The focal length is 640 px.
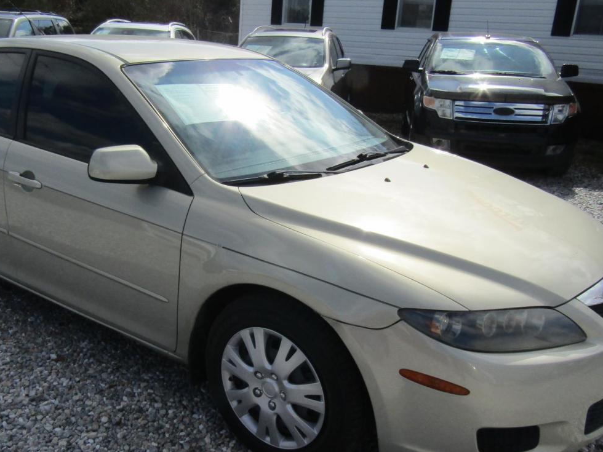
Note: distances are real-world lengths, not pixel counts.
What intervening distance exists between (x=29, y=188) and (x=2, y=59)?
900mm

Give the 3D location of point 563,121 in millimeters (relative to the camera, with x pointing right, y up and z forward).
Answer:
(3007, 1202, 7689)

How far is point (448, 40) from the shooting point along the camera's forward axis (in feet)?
30.9

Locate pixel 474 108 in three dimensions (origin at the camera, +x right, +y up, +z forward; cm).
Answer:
(198, 135, 759)

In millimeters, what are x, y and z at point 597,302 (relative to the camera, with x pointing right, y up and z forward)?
(1077, -282, 2423)

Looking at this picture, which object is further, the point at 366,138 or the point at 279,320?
the point at 366,138

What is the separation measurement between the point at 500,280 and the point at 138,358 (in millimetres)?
1948

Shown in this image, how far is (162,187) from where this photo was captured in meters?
2.71

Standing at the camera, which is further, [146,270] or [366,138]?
[366,138]

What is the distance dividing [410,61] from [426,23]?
534cm

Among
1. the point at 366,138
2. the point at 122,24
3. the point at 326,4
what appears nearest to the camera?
the point at 366,138

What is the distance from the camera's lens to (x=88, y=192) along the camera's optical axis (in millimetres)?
2897

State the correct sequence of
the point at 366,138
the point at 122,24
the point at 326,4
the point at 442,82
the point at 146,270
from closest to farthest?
the point at 146,270, the point at 366,138, the point at 442,82, the point at 122,24, the point at 326,4

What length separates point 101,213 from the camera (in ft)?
9.37

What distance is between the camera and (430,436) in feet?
7.21

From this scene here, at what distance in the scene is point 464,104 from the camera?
7603mm

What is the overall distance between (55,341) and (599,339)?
105 inches

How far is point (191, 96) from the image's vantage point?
9.89ft

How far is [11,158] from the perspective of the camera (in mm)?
3221

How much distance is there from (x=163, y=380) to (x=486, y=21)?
39.2 feet

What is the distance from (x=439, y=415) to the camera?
2.16 meters

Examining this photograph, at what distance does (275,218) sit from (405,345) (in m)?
0.70

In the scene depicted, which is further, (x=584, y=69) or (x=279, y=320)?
(x=584, y=69)
